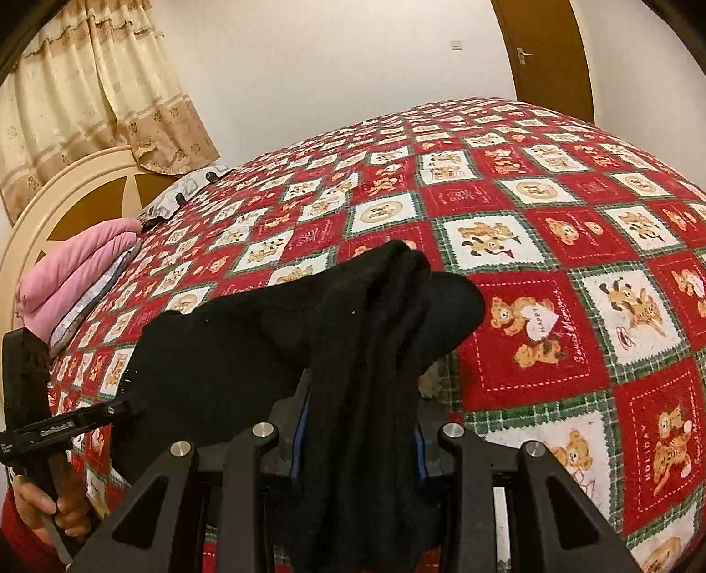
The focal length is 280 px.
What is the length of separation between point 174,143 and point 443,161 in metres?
1.716

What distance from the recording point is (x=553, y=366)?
0.127 metres

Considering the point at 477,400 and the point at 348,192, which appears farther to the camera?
the point at 348,192

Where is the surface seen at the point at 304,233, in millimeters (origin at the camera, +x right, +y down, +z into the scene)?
(-64, -71, 364)

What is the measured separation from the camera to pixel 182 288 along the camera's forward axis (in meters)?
0.356

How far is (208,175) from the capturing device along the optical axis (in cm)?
122.4

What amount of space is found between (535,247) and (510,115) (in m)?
0.684

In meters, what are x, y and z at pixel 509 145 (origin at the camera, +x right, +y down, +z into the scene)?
(0.282, -0.261, 0.404)

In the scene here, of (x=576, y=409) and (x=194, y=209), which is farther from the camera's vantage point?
(x=194, y=209)

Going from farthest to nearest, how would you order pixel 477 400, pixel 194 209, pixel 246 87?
pixel 246 87 → pixel 194 209 → pixel 477 400

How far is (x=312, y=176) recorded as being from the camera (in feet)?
1.960

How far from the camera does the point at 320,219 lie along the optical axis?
382mm

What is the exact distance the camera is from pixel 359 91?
175.5 centimetres

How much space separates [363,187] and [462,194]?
0.561ft

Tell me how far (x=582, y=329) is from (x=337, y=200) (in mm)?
366

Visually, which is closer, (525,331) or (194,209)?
(525,331)

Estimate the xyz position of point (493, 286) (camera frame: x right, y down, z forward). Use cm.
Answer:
(9.9, -0.1, 18.0)

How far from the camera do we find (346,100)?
179.8 centimetres

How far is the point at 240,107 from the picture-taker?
1.779m

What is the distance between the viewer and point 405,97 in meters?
1.769

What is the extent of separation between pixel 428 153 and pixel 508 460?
0.490 meters

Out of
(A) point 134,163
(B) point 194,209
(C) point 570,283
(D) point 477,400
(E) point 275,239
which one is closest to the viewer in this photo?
(D) point 477,400

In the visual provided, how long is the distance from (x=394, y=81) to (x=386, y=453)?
2311 mm
